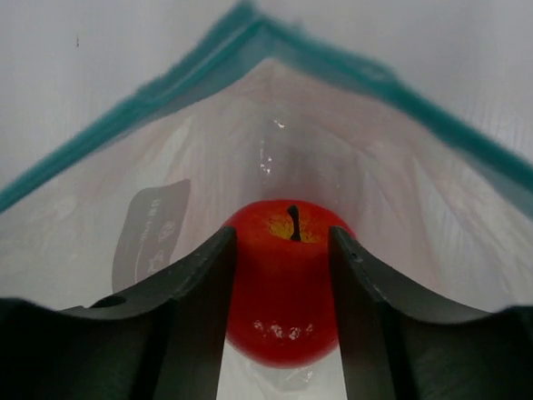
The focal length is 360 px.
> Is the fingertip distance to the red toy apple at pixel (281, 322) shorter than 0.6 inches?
no
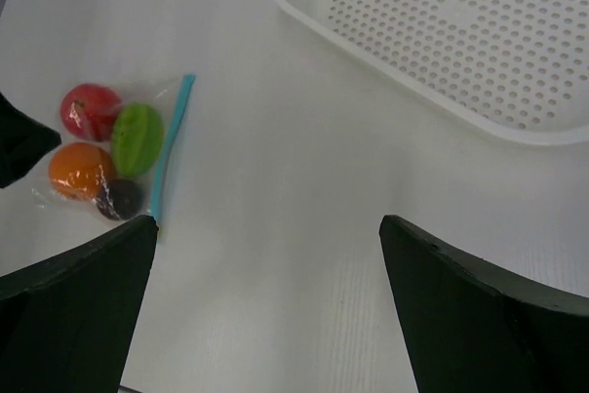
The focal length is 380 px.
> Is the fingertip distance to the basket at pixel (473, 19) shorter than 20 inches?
yes
